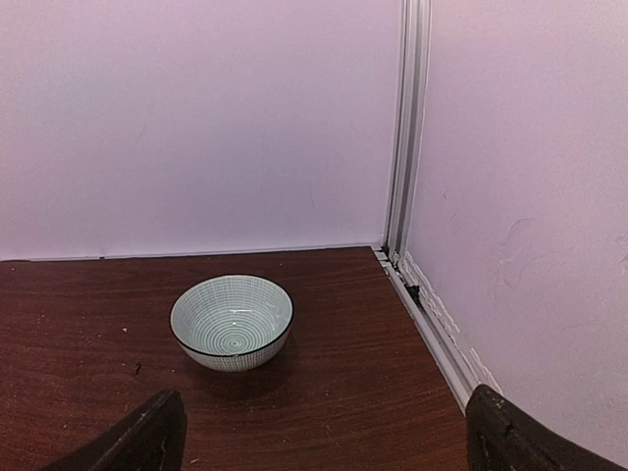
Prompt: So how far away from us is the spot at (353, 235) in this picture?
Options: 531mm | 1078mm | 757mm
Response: 531mm

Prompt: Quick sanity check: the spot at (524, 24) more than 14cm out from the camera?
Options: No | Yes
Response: Yes

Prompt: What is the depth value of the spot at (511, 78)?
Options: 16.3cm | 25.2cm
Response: 25.2cm

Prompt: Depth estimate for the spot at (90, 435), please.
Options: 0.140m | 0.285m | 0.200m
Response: 0.200m

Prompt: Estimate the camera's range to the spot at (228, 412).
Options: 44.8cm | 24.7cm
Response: 24.7cm

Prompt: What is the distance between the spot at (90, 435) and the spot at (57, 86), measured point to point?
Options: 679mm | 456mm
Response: 456mm

